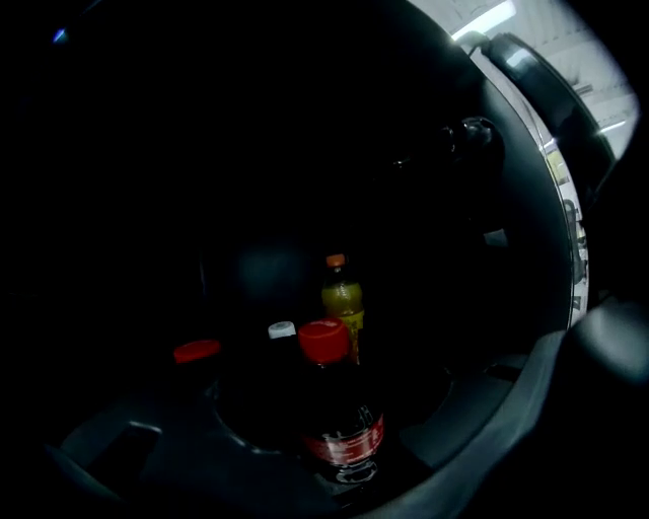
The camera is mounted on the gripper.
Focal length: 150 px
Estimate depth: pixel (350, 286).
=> 8.1 in
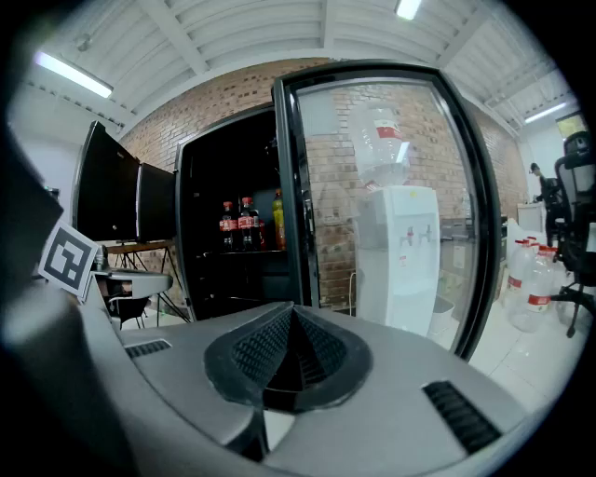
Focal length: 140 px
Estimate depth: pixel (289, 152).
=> 10.3 in
